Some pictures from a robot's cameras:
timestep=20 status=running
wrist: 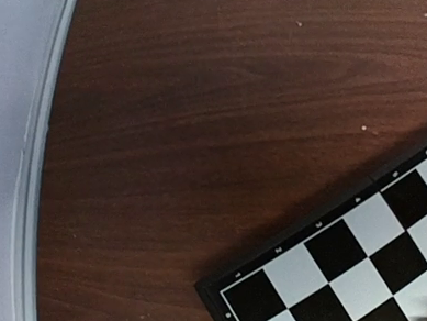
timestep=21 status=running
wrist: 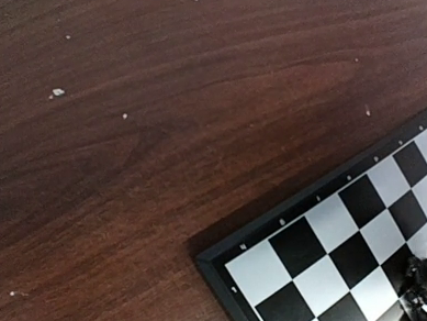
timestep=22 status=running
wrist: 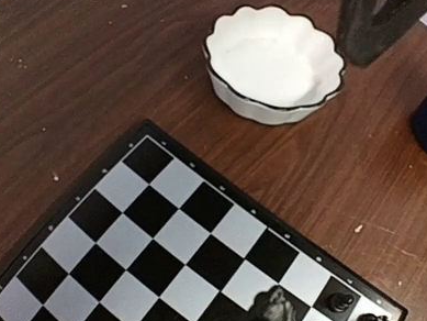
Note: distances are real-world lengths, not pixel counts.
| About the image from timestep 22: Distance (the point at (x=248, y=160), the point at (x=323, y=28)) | 8.7 inches |
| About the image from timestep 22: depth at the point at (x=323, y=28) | 16.9 inches |
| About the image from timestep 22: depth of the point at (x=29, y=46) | 14.6 inches |
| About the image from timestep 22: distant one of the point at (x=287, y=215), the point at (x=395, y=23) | The point at (x=287, y=215) |
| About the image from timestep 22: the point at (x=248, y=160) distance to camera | 13.1 inches |
